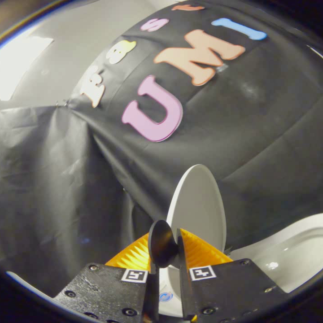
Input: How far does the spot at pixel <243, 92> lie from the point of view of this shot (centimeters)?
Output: Depth: 38.0 centimeters.
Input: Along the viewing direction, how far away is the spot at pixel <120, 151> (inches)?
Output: Roughly 26.1 inches from the viewpoint.
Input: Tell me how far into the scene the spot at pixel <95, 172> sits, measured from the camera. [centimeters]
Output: 56.0 centimeters.
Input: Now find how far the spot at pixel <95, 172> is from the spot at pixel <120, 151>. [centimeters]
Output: Somewhere around 16.7 centimeters.
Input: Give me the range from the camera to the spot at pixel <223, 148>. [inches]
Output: 18.2 inches, roughly.
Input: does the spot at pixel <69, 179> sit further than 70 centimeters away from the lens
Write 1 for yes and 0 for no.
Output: 0
